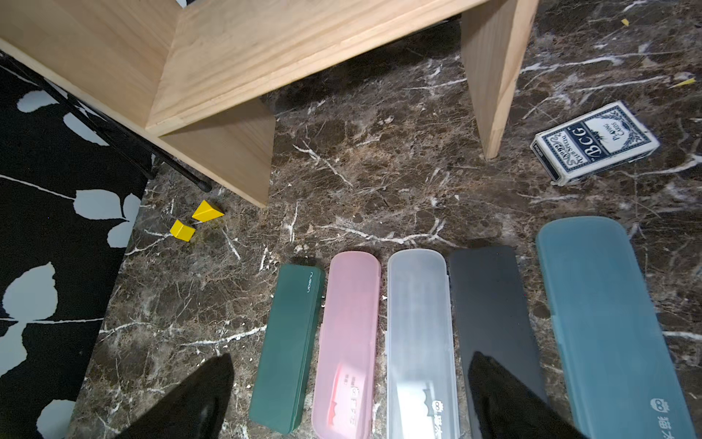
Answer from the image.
- Estimate how far from the lens the table located at (380, 190) is. Reply in plain English.
- The camera is 38.8 cm from the table located at (380, 190).
- Tell me how far into the scene the surface at (221, 53) sits, measured from the camera. Reply in plain English.
- It's 27.2 cm away.
- Check whether the surface at (328, 412) lies at a greater depth than the surface at (553, 350). True or false?
- true
- Judging from the image, how far is the table located at (380, 190) from the surface at (76, 206)? Reply in plain English.
- Just about 68.3 cm.
- Distance of the surface at (76, 206) from the lens? Reply in plain English.
- The surface at (76, 206) sits about 55.3 cm away.
- How far off is the surface at (266, 245) from the surface at (125, 280)? Reply in plain English.
- Somewhere around 39.3 cm.
